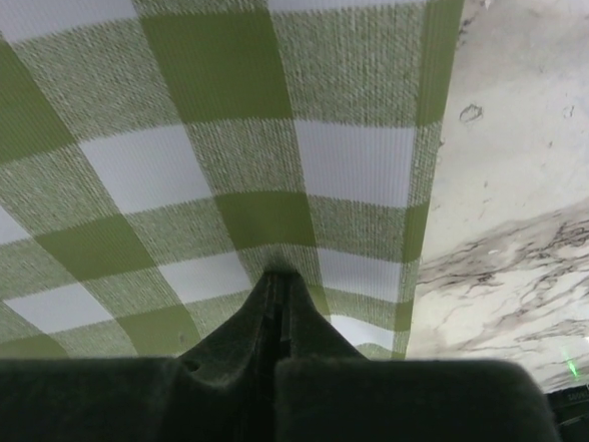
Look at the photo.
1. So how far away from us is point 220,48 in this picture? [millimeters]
It's roughly 86mm from the lens.
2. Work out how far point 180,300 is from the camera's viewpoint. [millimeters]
Looks like 151mm.
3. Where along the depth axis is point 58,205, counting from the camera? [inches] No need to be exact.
It's 4in away.
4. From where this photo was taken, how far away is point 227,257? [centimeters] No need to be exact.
Close to 14cm.
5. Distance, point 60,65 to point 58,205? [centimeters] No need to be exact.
Approximately 4cm.
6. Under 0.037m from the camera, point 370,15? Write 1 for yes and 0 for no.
0
